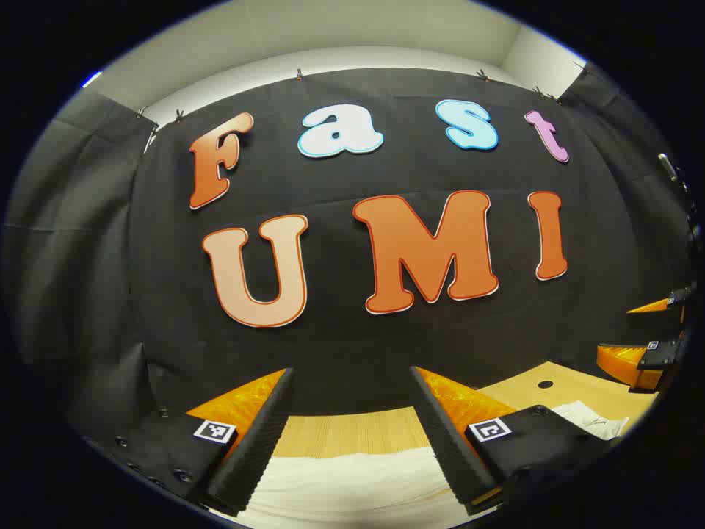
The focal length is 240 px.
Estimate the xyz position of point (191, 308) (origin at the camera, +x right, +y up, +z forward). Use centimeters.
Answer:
(-48.0, -14.5, 57.0)

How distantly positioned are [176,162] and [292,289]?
2.275 feet

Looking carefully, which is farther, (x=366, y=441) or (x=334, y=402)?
(x=334, y=402)

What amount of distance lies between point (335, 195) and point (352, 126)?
25.5 cm

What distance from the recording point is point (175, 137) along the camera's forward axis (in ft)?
1.965

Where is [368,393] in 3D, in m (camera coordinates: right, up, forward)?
(0.046, -0.412, 0.570)

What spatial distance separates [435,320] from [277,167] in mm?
625

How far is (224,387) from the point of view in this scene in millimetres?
565

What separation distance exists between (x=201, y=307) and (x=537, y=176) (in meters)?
1.142

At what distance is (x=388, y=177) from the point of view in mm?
549

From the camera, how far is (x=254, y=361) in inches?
22.41

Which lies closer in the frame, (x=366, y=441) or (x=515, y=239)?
(x=366, y=441)

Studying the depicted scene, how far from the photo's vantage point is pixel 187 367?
541 mm

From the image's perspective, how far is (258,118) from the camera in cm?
59.6

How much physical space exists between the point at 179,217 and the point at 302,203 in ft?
1.386

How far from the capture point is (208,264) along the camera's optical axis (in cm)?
57.7

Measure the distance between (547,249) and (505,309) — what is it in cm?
25.2

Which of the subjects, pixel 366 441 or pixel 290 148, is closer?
pixel 366 441

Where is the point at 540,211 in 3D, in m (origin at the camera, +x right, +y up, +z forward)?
(0.563, 0.185, 0.523)

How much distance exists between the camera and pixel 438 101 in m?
0.558

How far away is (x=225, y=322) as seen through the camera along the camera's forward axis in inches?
22.42
